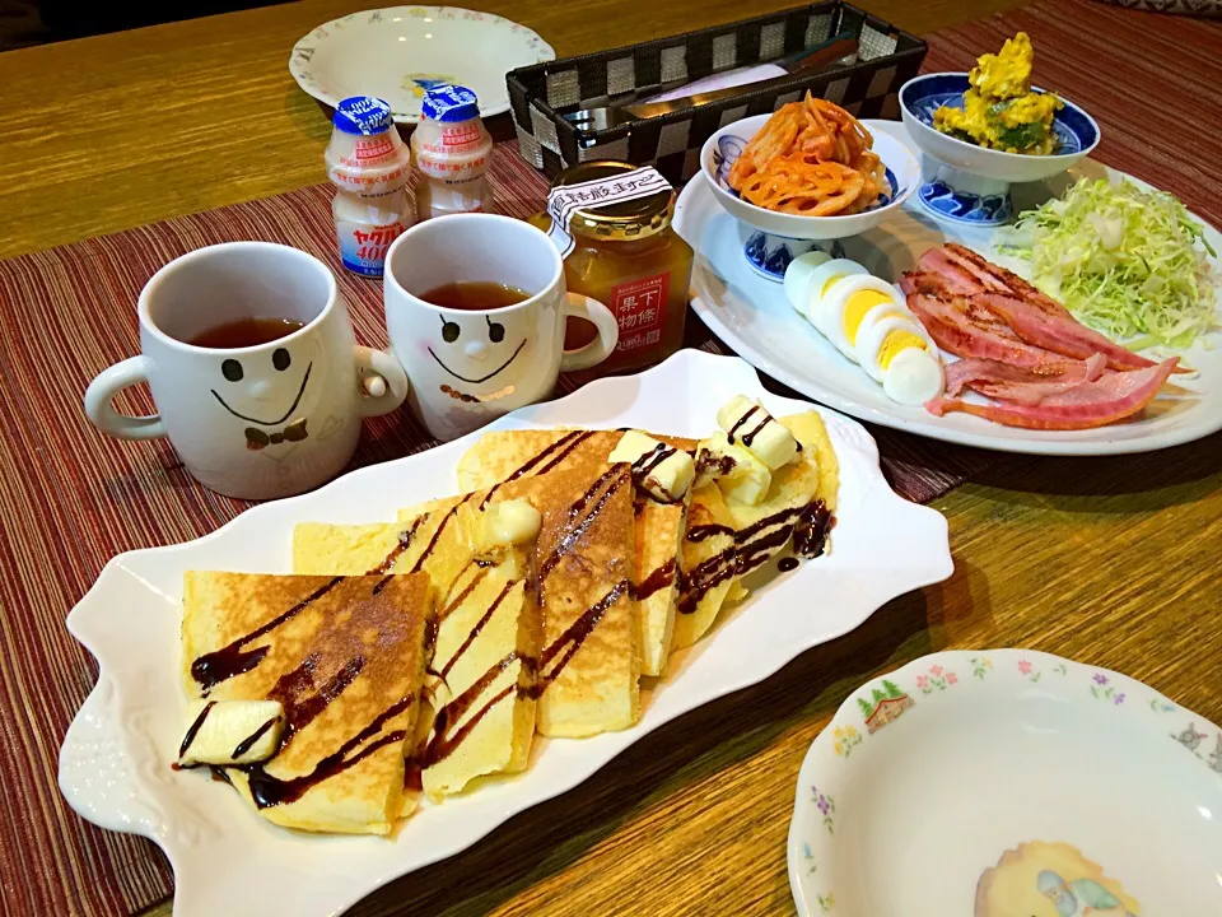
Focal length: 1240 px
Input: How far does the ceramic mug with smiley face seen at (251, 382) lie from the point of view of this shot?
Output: 0.411 metres
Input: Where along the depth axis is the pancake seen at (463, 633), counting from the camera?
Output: 0.386 metres
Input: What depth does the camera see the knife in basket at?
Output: 0.616 metres
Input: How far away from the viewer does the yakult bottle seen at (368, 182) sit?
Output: 0.523 metres
